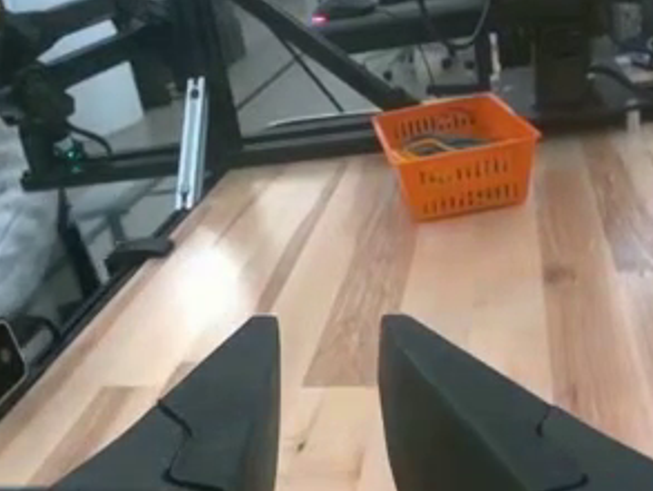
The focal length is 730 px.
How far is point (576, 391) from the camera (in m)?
0.36
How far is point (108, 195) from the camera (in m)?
0.83
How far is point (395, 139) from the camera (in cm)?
68.2
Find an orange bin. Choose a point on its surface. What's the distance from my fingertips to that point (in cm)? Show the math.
Where the fingertips would meet: at (333, 343), depth ≈ 10.9 cm
Orange bin: at (460, 181), depth ≈ 56.4 cm
Ahead = object depth - fingertip depth = 56.4 - 10.9 = 45.5 cm
Right of the fingertips ≈ 14.3 cm
Down from the fingertips ≈ -4.8 cm
Distance = √(ahead² + right² + down²) = √(45.5² + 14.3² + (-4.8)²) = 47.9 cm
